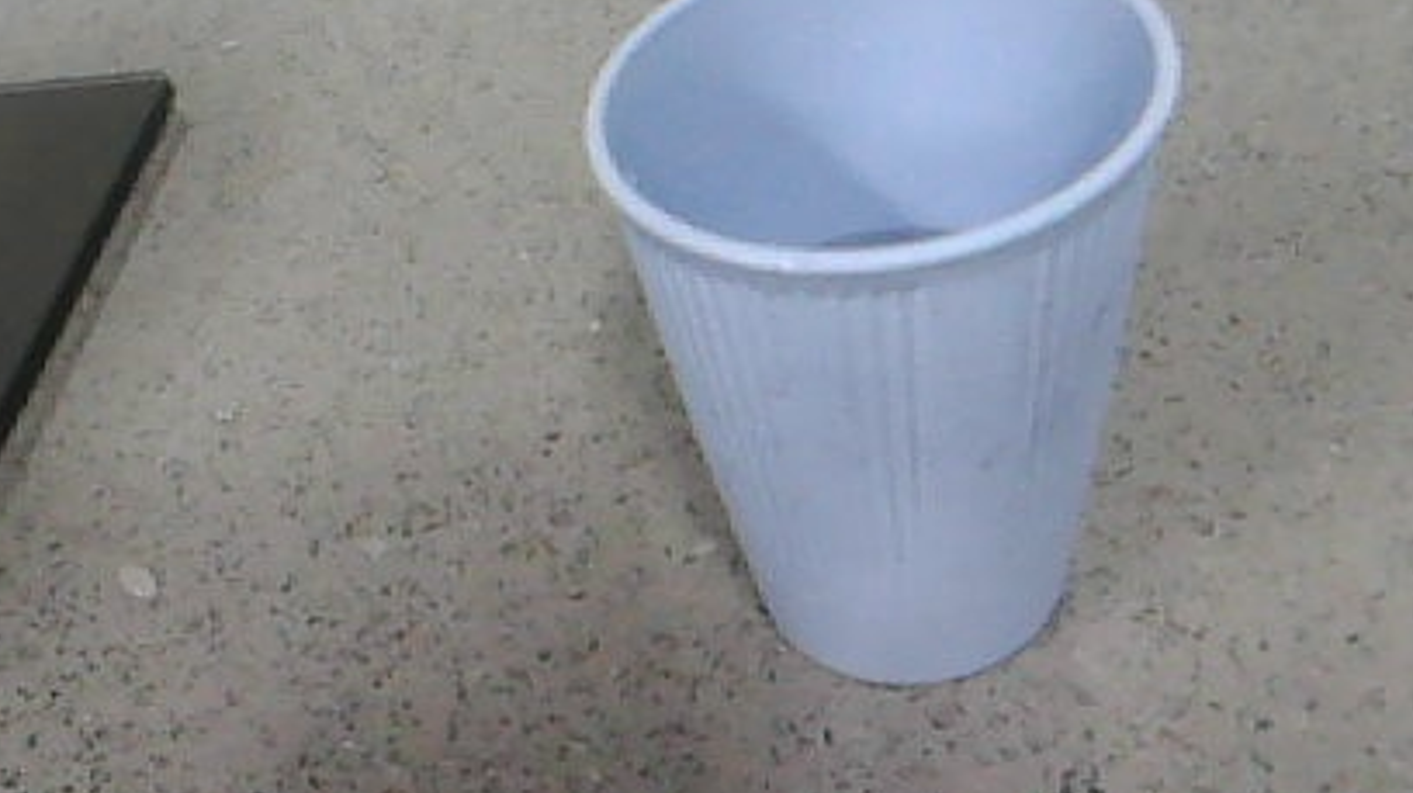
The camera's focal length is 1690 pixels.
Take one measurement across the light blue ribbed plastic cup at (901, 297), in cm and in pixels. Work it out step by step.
True span ≈ 7.4 cm
Opposite edges: (627, 236), (1117, 346)
Span in pixels = √((1117 − 627)² + (346 − 236)²) = 502 px
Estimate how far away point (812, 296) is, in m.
0.219
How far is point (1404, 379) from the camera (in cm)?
32.9
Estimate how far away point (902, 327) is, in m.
0.221
